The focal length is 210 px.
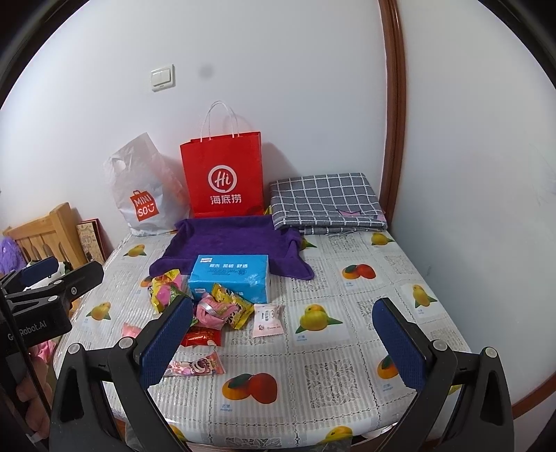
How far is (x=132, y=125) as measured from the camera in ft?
1.833

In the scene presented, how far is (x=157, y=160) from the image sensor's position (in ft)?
1.740

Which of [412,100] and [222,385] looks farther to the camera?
[412,100]

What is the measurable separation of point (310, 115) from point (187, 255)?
0.575 meters

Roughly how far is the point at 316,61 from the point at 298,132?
0.269 metres

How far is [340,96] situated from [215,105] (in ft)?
1.359

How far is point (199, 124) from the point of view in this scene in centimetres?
60.4

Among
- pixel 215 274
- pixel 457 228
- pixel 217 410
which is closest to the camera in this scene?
pixel 217 410

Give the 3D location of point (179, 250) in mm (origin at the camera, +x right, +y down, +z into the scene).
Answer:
(-281, 39, 535)

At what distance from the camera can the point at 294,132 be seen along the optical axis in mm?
653

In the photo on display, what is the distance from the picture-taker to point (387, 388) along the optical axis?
242mm

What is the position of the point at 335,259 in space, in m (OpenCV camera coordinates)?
(0.132, 0.056, 0.518)

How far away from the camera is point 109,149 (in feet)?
1.915

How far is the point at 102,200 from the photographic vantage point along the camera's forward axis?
0.685 m

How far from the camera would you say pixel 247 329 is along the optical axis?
35.6 centimetres

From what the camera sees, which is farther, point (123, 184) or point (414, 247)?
point (414, 247)

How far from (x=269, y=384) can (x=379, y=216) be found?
1.813 ft
